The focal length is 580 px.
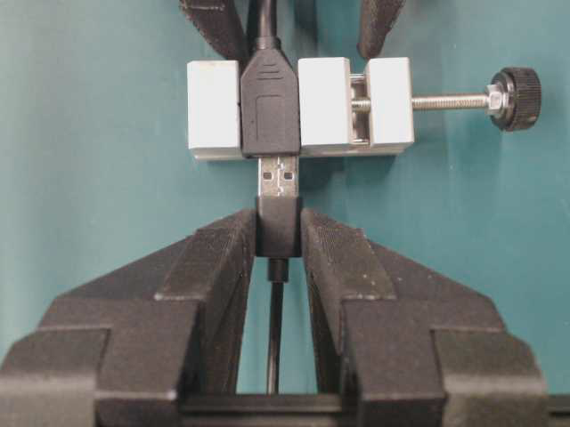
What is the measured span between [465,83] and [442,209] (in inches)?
1.76

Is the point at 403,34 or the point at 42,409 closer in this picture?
the point at 42,409

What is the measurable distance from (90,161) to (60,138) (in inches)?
0.52

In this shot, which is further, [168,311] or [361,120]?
[361,120]

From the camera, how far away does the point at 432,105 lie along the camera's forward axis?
0.597 feet

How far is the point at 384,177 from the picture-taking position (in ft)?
0.658

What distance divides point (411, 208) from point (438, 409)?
0.133 meters

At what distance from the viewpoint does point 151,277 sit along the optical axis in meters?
0.100

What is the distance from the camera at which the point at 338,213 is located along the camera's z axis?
0.657 feet

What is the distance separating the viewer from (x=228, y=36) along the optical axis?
0.162 meters

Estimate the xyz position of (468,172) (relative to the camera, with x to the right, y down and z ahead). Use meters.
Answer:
(0.065, -0.017, 0.201)

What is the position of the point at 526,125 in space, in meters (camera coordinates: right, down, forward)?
(0.077, -0.030, 0.180)

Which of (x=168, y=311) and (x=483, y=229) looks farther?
(x=483, y=229)

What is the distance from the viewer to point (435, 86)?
20.1cm

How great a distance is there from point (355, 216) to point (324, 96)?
4.4cm

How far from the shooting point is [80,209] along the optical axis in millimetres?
199

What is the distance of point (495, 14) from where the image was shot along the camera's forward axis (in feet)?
0.658
